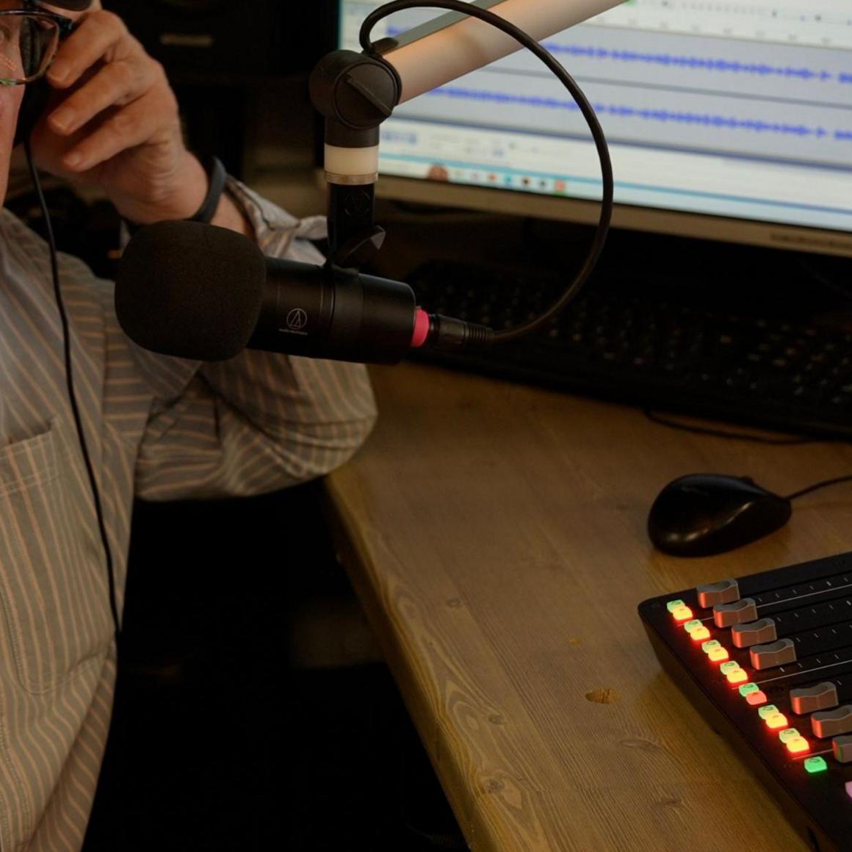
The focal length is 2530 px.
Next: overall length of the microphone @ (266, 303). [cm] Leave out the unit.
19
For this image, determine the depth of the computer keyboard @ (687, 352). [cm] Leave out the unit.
168
